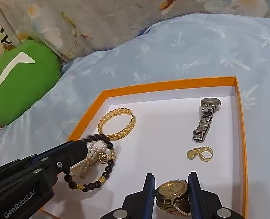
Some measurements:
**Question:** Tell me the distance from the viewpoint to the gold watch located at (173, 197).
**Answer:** approx. 4.1 in

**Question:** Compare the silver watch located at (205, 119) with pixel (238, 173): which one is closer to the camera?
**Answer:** pixel (238, 173)

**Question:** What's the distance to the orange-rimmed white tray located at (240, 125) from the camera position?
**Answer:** approx. 6.0 in

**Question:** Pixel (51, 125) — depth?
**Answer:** approx. 14.1 in

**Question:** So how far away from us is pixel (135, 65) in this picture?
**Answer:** approx. 15.2 in

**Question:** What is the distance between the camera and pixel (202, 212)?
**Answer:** approx. 2.8 in

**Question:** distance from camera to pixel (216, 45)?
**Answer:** approx. 11.9 in

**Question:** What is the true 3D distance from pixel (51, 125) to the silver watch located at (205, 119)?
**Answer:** approx. 12.0 in

